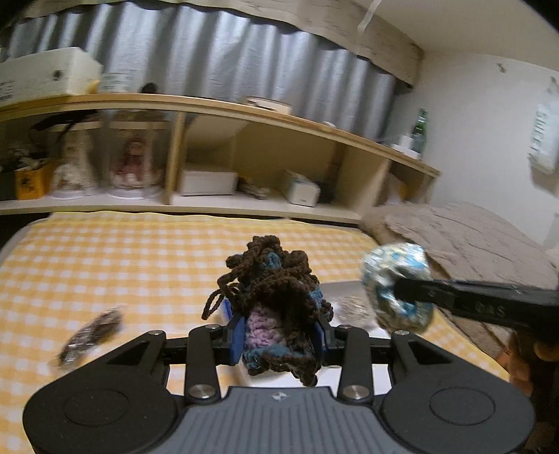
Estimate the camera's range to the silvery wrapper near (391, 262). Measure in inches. 8.2 in
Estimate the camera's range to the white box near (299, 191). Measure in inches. 34.1 in
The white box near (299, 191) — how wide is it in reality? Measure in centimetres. 10.3 cm
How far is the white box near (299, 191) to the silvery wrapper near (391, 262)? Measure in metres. 0.693 m
